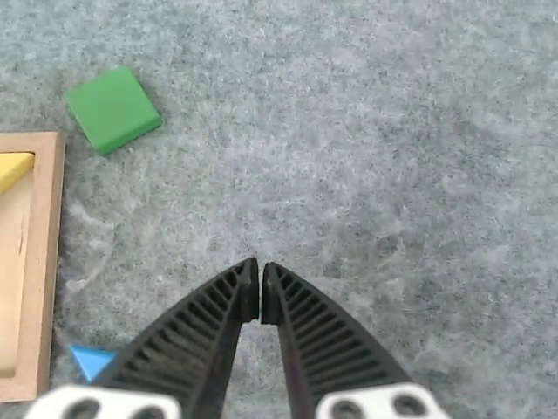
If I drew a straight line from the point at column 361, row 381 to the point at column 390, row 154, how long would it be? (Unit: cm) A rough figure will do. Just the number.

15

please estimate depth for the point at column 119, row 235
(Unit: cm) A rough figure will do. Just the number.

19

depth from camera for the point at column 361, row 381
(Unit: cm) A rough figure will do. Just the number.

8

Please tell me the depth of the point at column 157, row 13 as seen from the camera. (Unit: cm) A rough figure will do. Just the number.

22

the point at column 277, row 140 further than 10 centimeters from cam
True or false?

true

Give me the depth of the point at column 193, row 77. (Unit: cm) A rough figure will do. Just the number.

21

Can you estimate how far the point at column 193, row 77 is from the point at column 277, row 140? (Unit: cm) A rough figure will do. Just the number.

6

